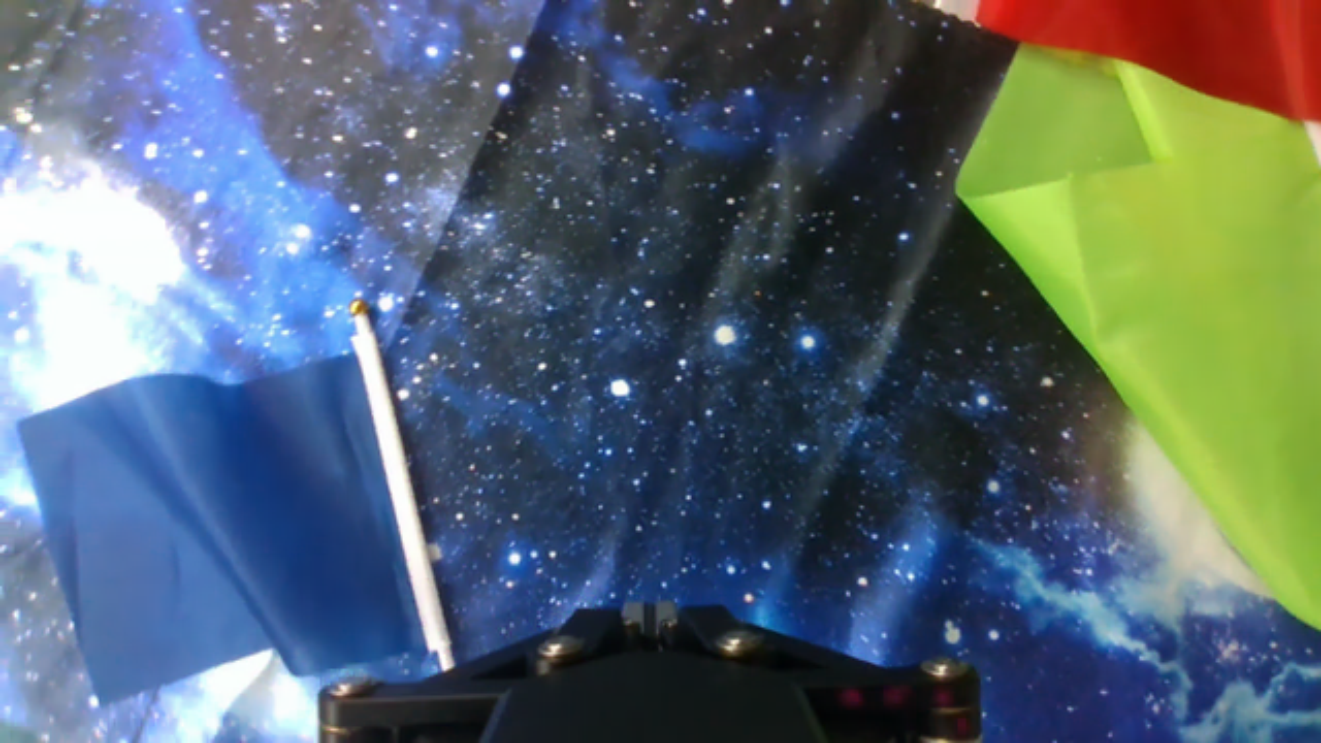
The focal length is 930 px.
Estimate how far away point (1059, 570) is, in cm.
41.1
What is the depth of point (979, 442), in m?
0.414
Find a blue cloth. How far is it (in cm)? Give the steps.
Pixel: (213, 496)
Edges: (56, 565), (384, 489)
Apparent span = sqrt((384 - 56)^2 + (565 - 489)^2) = 337 px
Physical span ≈ 15.6 cm
Distance = focal length * physical span / apparent span = 930 * 15.6 / 337 = 43.1 cm
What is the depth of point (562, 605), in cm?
42.0
